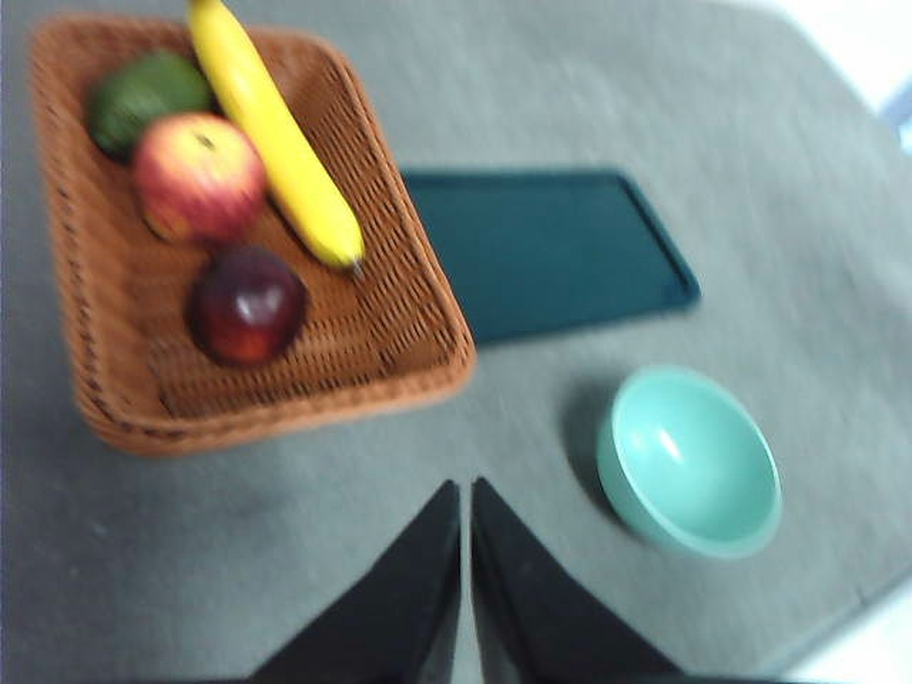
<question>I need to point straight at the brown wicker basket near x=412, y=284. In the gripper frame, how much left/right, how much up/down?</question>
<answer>3.4 cm left, 3.4 cm down</answer>
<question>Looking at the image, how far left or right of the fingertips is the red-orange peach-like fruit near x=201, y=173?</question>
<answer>14.3 cm left</answer>
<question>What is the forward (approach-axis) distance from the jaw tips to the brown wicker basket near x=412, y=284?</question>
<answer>27.9 cm</answer>
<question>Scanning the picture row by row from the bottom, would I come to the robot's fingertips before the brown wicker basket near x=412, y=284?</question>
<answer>yes</answer>
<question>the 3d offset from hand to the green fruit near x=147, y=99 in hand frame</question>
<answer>18.7 cm left, 7.2 cm up, 30.0 cm forward</answer>
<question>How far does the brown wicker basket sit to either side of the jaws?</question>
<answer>3.4 cm left</answer>
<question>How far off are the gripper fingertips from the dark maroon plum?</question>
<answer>23.7 cm</answer>
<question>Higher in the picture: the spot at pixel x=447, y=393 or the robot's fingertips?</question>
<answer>the spot at pixel x=447, y=393</answer>
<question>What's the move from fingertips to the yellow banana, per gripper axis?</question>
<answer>12.3 cm left, 5.2 cm up, 32.2 cm forward</answer>
